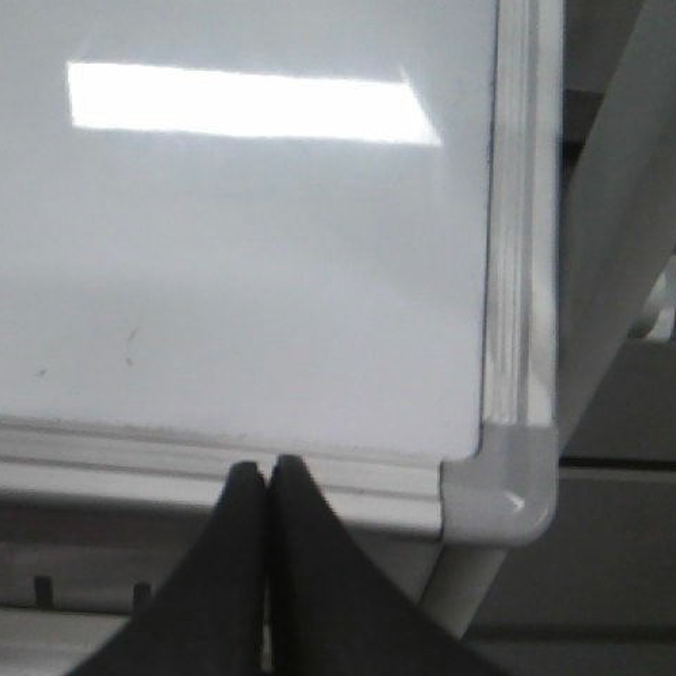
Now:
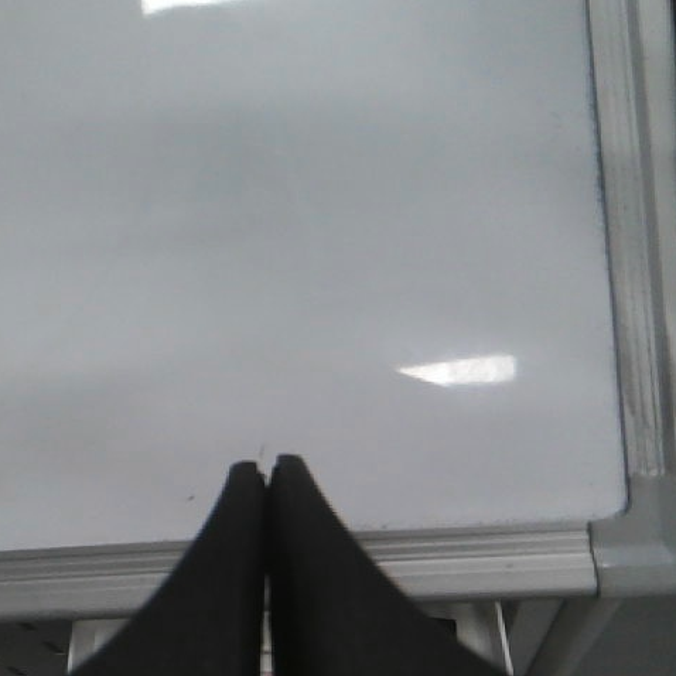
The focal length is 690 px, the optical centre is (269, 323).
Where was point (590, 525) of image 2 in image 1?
[442, 465]
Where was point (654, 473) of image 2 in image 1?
[506, 420]
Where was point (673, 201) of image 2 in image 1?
[549, 173]
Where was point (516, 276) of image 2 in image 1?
[406, 215]
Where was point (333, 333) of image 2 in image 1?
[223, 233]
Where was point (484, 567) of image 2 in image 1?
[333, 490]
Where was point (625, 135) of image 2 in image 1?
[515, 111]
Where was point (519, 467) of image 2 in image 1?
[383, 395]
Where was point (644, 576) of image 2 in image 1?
[487, 520]
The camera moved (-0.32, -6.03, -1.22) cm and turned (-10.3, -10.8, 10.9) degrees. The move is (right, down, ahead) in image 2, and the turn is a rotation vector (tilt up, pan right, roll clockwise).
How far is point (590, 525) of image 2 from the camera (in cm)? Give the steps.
In image 1: (442, 465)
Lens distortion: small
Corrected for the turn = (442, 465) rotated by (10.3, 10.8, -10.9) degrees = (598, 295)
Parallax in y = 295 - 525 = -230 px
Pixels from centre = 295 - 323 = -28 px
Depth = (focal length · move down - pixels from centre · move ahead) / parallax = (690 · (-6.03) - (-28) · (-1.22)) / (-230) = (-4160.7 - 34.16) / (-230) = -4194.86 / (-230) = 18.2 cm
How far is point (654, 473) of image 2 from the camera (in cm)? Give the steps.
In image 1: (506, 420)
Lens distortion: small
Corrected for the turn = (506, 420) rotated by (10.3, 10.8, -10.9) degrees = (665, 235)
Parallax in y = 235 - 473 = -238 px
Pixels from centre = 235 - 323 = -88 px
Depth = (focal length · move down - pixels from centre · move ahead) / parallax = (690 · (-6.03) - (-88) · (-1.22)) / (-238) = (-4160.7 - 107.36) / (-238) = -4268.06 / (-238) = 17.9 cm
